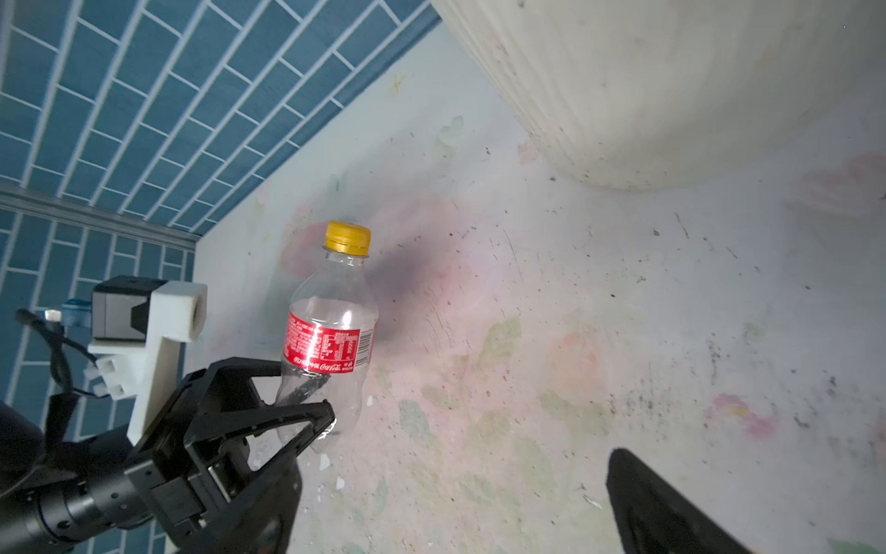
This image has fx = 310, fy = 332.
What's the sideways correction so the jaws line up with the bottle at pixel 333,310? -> Looks like 7.9 centimeters to the left.
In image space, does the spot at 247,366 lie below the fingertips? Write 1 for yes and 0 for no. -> 0.
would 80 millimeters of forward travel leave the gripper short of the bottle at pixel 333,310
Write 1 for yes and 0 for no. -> 1
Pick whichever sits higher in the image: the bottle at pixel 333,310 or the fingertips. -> The bottle at pixel 333,310 is higher in the image.
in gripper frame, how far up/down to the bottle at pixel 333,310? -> It's 2.2 centimeters down.
